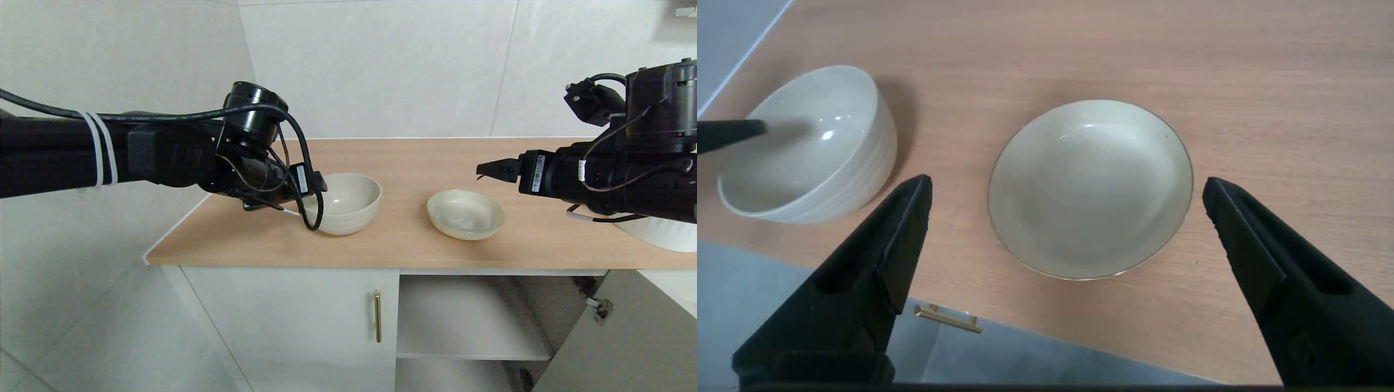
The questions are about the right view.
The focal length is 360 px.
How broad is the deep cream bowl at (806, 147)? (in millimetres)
I'd put it at 142 millimetres.
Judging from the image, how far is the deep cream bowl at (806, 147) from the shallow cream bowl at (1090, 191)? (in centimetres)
approx 27.7 centimetres
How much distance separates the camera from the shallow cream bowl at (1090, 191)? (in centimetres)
Around 28.2 centimetres.
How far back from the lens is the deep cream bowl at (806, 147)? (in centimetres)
The depth is 34.3 centimetres.
